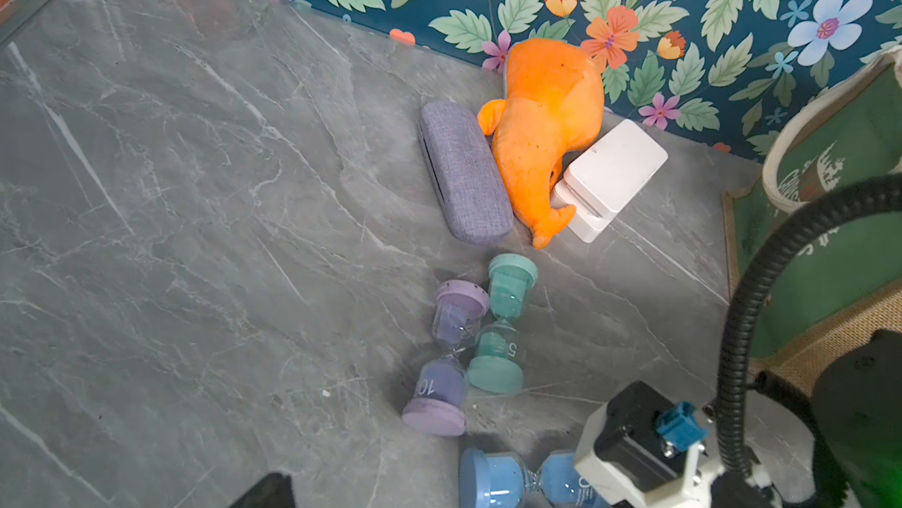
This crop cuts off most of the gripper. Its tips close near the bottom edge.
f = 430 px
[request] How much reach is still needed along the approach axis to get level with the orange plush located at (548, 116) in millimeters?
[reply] 373
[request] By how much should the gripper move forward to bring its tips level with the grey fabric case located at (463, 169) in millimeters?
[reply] 319
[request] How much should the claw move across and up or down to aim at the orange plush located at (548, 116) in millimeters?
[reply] right by 39; up by 9
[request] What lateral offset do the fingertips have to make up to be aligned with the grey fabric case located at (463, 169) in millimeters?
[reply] left by 42
